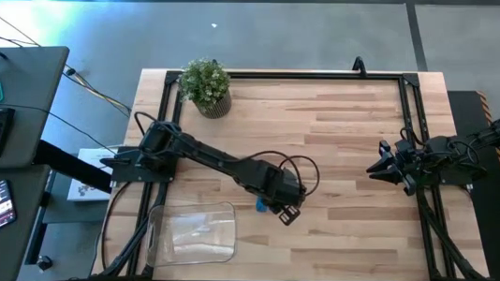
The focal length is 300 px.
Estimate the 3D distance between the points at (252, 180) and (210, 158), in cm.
10.7
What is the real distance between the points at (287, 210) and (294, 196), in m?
0.116
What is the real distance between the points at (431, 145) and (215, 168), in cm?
55.3
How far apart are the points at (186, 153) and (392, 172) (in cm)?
54.2
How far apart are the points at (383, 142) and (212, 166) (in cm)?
51.2
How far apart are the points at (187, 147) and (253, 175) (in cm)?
15.9
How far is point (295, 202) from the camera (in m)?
0.721
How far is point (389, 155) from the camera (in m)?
0.866
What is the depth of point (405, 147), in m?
0.800
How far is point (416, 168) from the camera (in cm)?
83.7
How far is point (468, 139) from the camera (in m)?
0.869
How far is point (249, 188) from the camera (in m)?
0.687
